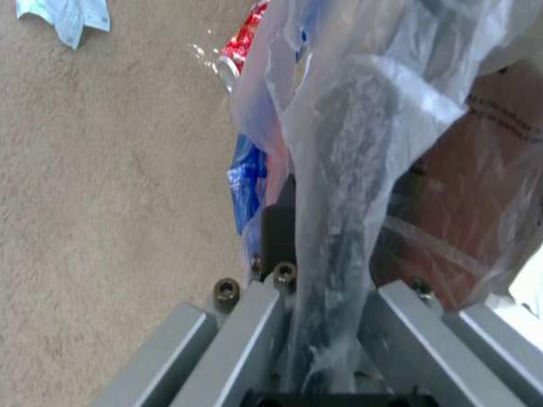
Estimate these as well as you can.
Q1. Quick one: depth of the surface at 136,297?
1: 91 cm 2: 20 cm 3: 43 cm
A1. 3

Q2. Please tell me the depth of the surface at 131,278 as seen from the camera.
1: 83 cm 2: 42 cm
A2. 2

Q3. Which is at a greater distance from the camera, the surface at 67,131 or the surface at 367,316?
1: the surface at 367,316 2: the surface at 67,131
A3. 2

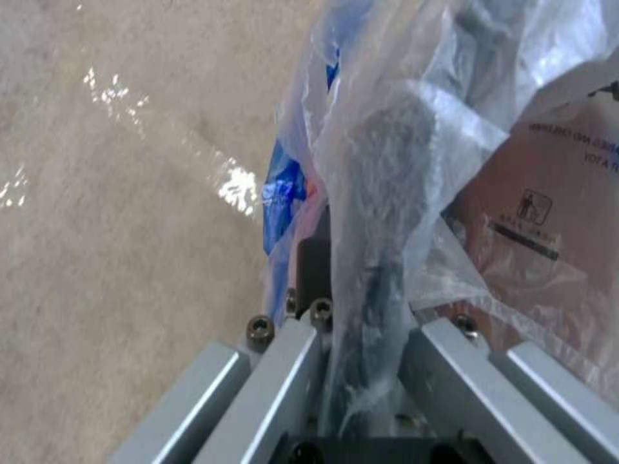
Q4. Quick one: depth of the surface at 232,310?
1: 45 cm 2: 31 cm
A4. 1

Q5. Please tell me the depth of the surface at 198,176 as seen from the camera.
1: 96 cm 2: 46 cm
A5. 2

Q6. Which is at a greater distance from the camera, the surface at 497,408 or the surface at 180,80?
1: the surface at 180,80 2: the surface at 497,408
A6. 1

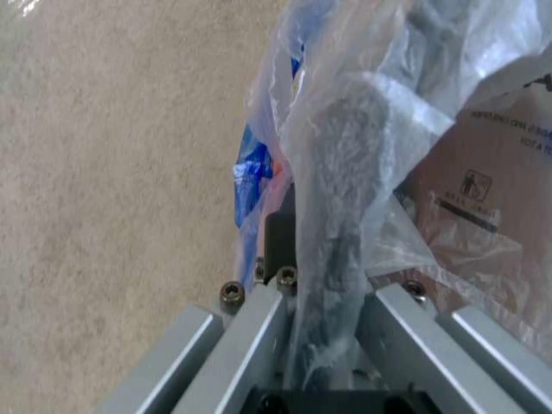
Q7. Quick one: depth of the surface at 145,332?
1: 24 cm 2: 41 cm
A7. 2

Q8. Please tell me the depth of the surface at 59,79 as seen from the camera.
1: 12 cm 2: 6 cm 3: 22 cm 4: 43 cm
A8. 4

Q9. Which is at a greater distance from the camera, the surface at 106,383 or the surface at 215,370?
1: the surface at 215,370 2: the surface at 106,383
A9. 2

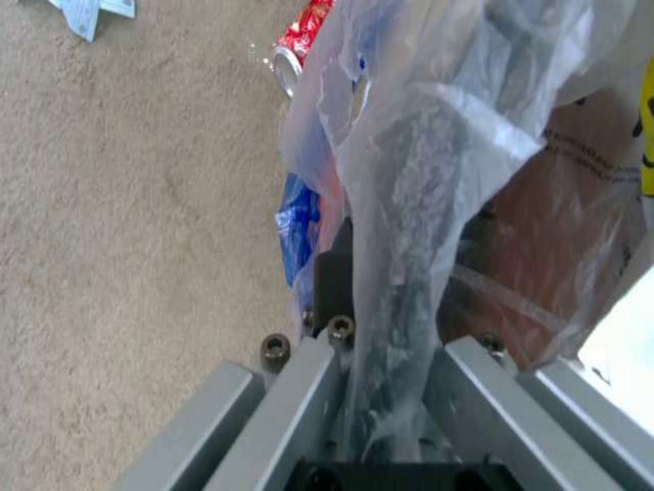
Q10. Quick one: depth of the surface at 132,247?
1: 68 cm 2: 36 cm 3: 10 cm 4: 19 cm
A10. 2

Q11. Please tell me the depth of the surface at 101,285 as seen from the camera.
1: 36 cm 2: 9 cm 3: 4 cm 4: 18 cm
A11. 1

